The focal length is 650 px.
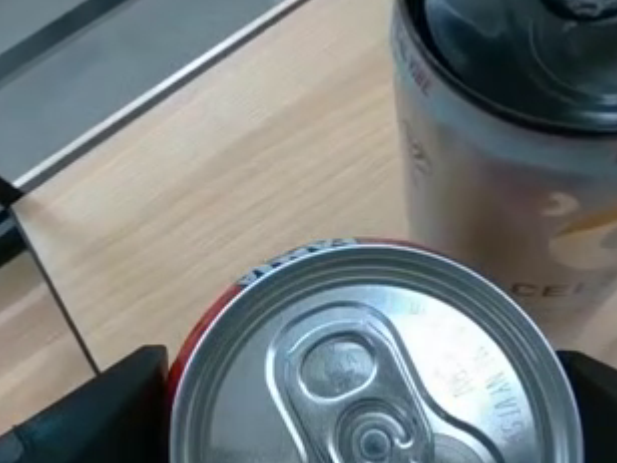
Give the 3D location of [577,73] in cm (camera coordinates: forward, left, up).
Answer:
(8.7, -3.6, 2.1)

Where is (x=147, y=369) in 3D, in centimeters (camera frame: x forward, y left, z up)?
(9.3, 2.3, -2.0)

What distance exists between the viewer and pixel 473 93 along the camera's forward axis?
86mm

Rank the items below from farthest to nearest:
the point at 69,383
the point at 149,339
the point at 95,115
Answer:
the point at 95,115
the point at 69,383
the point at 149,339

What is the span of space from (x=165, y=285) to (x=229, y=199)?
4.4 cm

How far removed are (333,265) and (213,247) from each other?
172 mm

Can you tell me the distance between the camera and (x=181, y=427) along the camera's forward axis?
0.084m

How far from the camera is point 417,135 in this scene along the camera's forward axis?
0.107 meters

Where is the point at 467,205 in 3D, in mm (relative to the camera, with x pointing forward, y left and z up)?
(110, -27, 4)

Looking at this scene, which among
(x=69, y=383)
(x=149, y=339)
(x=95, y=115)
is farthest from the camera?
(x=95, y=115)

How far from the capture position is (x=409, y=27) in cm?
9.2

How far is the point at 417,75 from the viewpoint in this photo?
0.095 metres

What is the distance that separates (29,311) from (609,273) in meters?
0.268

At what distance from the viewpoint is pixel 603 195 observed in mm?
92

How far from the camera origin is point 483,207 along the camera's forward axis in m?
0.107

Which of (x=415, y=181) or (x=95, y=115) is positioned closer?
(x=415, y=181)

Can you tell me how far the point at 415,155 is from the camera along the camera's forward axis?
0.115m

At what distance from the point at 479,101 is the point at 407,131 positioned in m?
0.027

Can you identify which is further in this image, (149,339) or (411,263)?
(149,339)

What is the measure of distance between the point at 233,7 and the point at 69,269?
130.6cm

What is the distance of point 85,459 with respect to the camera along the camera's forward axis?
2.73 inches

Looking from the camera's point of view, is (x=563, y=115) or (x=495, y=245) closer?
(x=563, y=115)

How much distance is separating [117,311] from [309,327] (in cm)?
18.4
